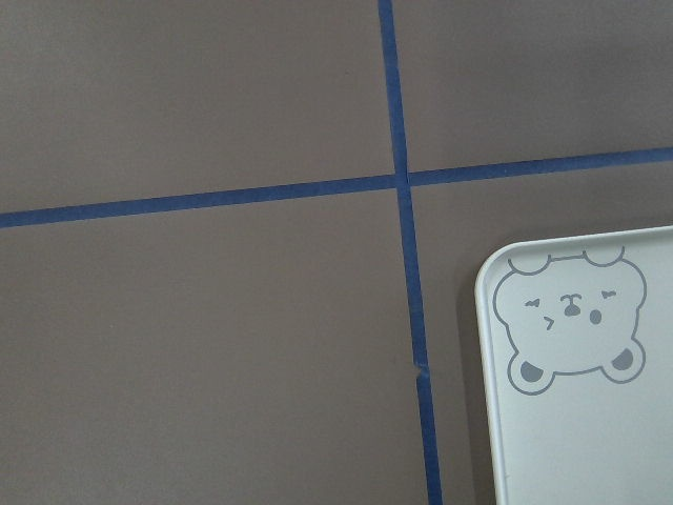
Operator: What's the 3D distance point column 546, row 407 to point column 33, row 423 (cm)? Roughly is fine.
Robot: 36
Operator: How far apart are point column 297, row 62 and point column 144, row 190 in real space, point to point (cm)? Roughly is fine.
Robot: 14
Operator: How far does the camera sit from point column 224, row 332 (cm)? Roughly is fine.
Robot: 34
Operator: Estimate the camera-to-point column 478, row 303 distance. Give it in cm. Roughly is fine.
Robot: 34
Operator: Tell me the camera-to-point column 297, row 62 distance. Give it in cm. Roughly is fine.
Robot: 34
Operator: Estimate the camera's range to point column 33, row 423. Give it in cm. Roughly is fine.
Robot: 34
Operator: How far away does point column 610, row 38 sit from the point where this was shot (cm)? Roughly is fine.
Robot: 35
